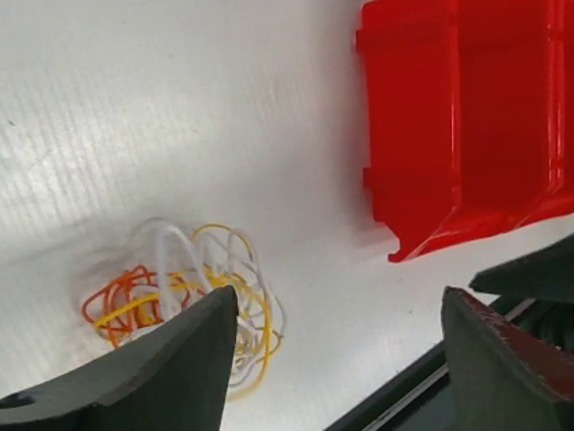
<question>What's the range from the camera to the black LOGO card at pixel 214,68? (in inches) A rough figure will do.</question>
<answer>no black LOGO card in view</answer>
